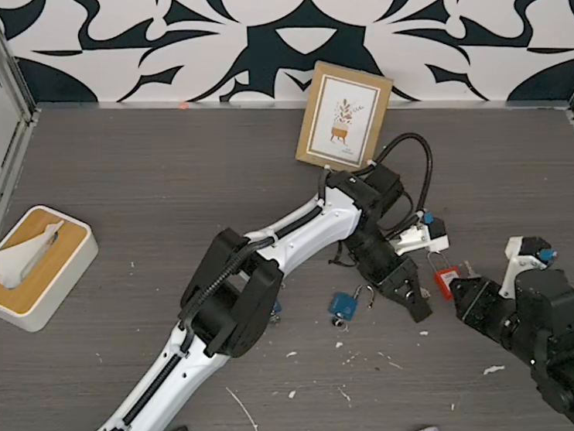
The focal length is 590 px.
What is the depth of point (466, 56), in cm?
120.6
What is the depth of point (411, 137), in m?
0.938
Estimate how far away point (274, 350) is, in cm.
91.1
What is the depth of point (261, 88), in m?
1.257
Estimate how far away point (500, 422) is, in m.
0.842
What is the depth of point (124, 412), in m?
0.665
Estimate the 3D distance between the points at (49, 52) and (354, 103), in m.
0.615
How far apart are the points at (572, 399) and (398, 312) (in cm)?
34.7
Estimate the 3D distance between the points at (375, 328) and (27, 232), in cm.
59.2
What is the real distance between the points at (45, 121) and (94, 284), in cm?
42.9
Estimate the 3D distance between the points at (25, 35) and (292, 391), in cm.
83.4
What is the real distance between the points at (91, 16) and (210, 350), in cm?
73.0
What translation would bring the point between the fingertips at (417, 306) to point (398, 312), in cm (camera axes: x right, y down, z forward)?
-3.0, 1.0, 0.0
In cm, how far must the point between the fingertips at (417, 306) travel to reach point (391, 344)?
7.4
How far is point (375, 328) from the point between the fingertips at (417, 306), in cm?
7.5
